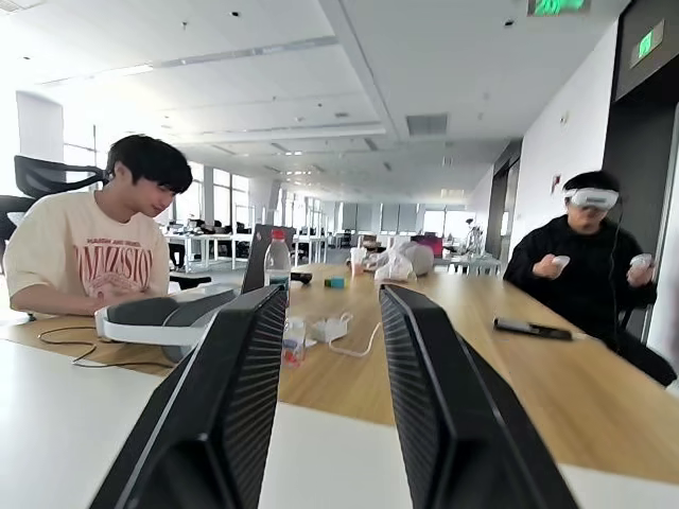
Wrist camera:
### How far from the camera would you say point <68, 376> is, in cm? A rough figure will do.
~47cm.

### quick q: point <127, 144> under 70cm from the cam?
No.

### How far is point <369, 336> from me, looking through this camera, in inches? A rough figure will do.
~28in.

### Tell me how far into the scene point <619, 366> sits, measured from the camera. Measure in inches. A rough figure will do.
~24in.

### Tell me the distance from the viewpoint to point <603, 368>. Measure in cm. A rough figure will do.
~60cm.

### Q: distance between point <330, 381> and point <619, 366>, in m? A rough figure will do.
~0.55m.

